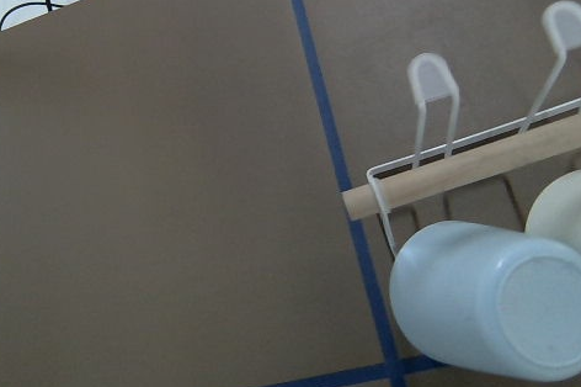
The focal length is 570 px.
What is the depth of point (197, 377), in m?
0.425
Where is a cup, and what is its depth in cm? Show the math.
Pixel: (492, 300)
Edge pixels: (486, 371), (513, 232)
Span in pixels = sqrt((513 - 486)^2 + (371 - 232)^2) = 142 px
True span: about 6.1 cm
Depth = focal length * true span / span in pixels = 570 * 6.1 / 142 = 24.5 cm
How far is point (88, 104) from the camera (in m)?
0.541
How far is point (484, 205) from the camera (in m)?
0.400
